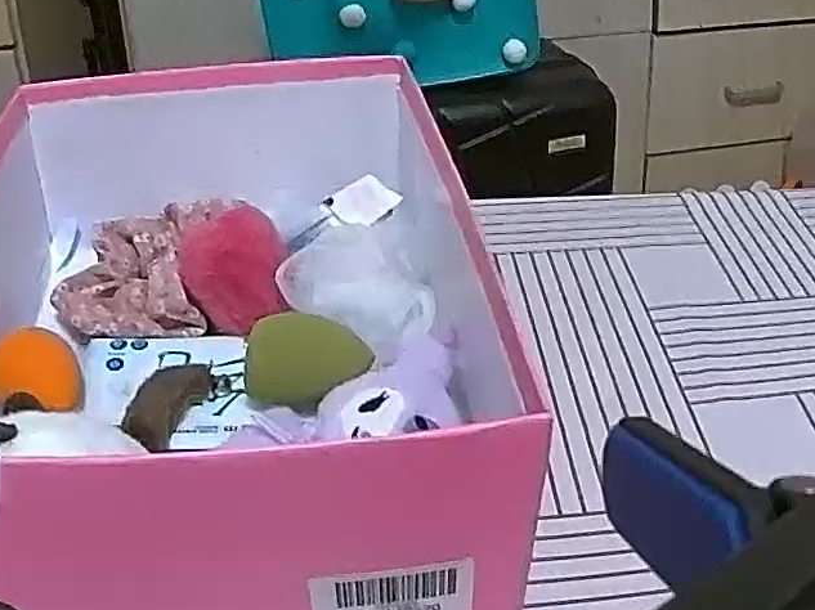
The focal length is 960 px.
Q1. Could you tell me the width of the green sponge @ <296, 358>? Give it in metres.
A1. 0.05 m.

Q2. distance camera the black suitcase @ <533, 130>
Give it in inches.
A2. 40 in.

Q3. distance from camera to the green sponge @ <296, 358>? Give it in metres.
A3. 0.37 m.

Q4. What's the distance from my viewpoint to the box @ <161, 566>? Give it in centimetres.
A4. 26 cm.

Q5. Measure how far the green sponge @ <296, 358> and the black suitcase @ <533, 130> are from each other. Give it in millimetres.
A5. 705 mm.

